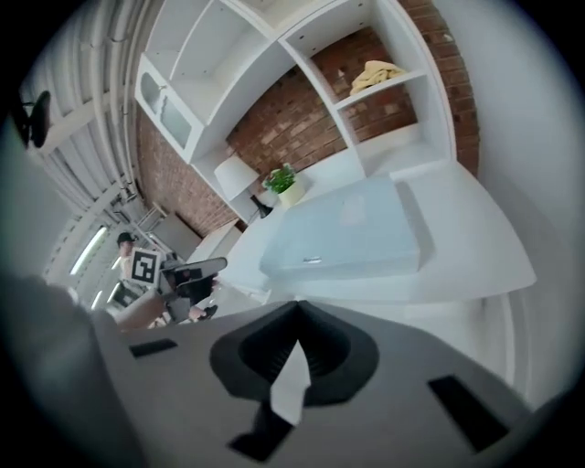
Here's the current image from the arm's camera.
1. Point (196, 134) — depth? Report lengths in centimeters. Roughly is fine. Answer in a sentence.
The camera sees point (196, 134) at a depth of 44 centimeters.
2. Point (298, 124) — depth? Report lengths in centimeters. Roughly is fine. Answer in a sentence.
The camera sees point (298, 124) at a depth of 59 centimeters.
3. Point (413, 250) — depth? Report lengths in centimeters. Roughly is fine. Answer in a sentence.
The camera sees point (413, 250) at a depth of 15 centimeters.
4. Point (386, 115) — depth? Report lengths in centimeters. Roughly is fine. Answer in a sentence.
The camera sees point (386, 115) at a depth of 42 centimeters.
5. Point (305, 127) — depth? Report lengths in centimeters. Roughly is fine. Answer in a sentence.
The camera sees point (305, 127) at a depth of 59 centimeters.
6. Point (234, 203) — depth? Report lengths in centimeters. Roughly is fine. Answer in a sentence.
The camera sees point (234, 203) at a depth of 77 centimeters.
